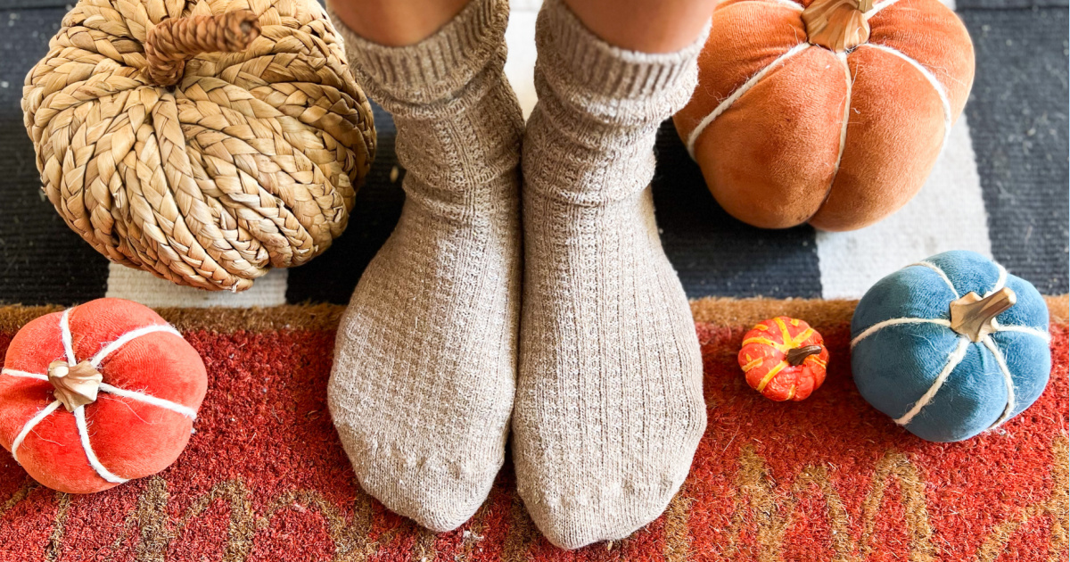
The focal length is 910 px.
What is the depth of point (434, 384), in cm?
49.3
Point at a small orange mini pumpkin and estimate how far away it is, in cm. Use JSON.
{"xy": [783, 359], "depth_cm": 51.3}
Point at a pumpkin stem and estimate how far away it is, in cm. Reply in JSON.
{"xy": [194, 41], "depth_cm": 40.1}
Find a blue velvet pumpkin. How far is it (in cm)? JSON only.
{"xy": [951, 344], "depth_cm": 47.1}
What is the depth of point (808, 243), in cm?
57.5
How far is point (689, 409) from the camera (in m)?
0.498
